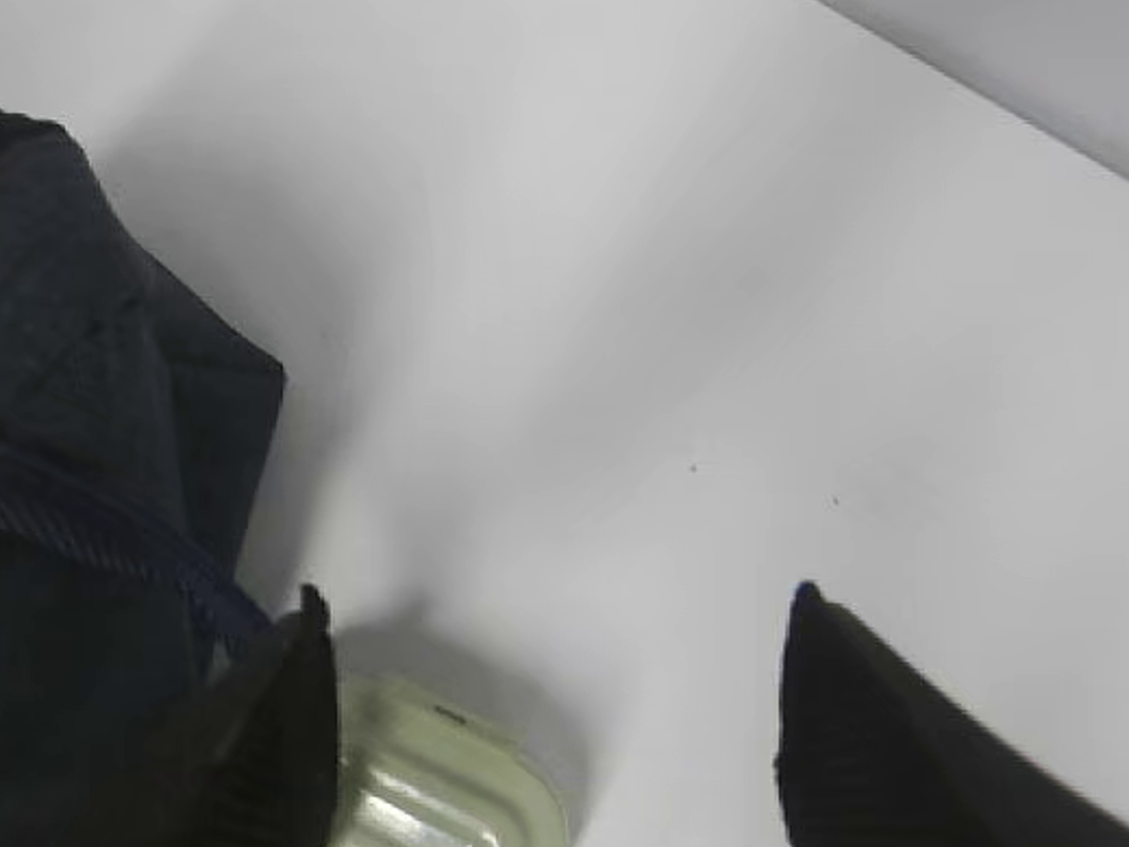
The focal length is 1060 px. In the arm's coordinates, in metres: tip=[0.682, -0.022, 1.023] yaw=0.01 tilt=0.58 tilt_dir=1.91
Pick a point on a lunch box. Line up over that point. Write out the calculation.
Lunch box: pixel (436, 845)
Going straight down, the gripper lands at: (689, 612)
Gap right in the image ≈ -0.065 m
Gap up in the image ≈ -0.059 m
Image right, in the arm's axes = (cos(yaw), sin(yaw)) = (cos(0.01), sin(0.01)) = (1.000, 0.010)
Image up, in the arm's axes = (-sin(yaw), cos(yaw)) = (-0.010, 1.000)
Move = gap right × image right + gap up × image up = -0.065 × (1.000, 0.010) + (-0.059) × (-0.010, 1.000) = (-0.064, -0.060) m
Goal = tip + move = (0.682, -0.022) + (-0.064, -0.060) = (0.618, -0.082) m
Distance to move = √((-0.064)² + (-0.060)²) = 0.088 m
Lined up before the move (within 0.02 m)? 0.088 ≥ 0.02, so no
